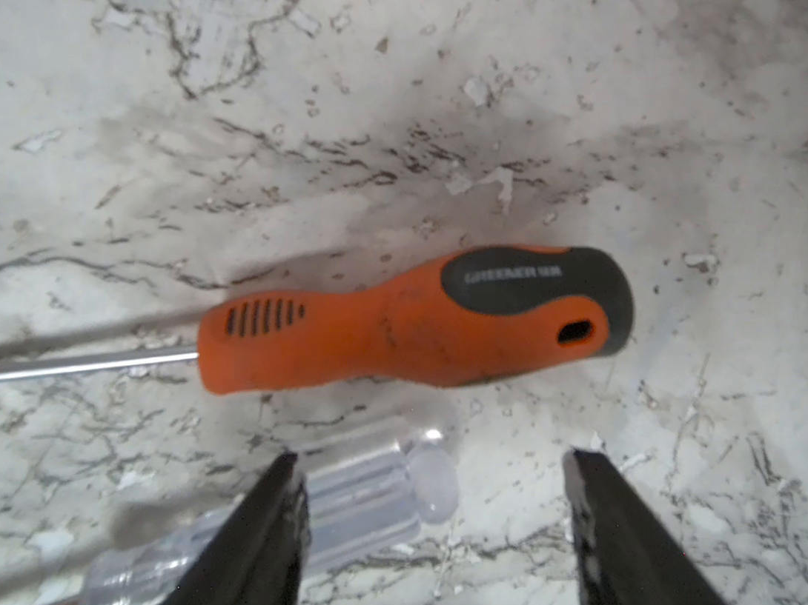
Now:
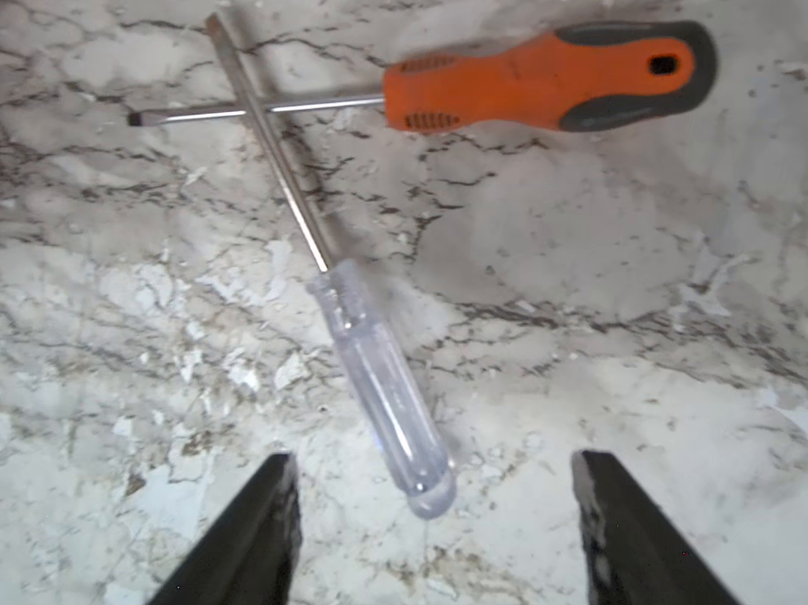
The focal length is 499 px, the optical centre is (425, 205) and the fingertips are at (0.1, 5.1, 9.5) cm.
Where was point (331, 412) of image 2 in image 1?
out of view
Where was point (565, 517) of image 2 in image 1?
out of view
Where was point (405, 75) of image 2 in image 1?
[230, 338]
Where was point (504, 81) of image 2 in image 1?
[375, 345]
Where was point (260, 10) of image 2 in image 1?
out of view
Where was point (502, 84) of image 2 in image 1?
[373, 348]
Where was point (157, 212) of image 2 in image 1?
out of view
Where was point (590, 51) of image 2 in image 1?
[488, 318]
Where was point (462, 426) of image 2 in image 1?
out of view
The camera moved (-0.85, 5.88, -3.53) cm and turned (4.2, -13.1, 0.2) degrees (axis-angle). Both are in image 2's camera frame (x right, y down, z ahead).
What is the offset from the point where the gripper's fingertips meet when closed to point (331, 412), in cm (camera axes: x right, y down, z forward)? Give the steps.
In image 1: out of view, so can't triangulate
Estimated depth ≈ 15.0 cm
Right of the camera ≈ -2.8 cm
Down from the camera ≈ 5.8 cm
Offset = (right, down, depth) - fingertips = (-2.8, 5.8, 15.0) - (0.1, 5.1, 9.5) = (-2.9, 0.7, 5.5) cm
Between the fingers? no
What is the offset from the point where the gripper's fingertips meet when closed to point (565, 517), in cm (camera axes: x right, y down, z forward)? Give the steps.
In image 1: out of view, so can't triangulate
Estimated depth ≈ 15.8 cm
Right of the camera ≈ 4.4 cm
Down from the camera ≈ 9.3 cm
Offset = (right, down, depth) - fingertips = (4.4, 9.3, 15.8) - (0.1, 5.1, 9.5) = (4.3, 4.2, 6.3) cm
Between the fingers? no
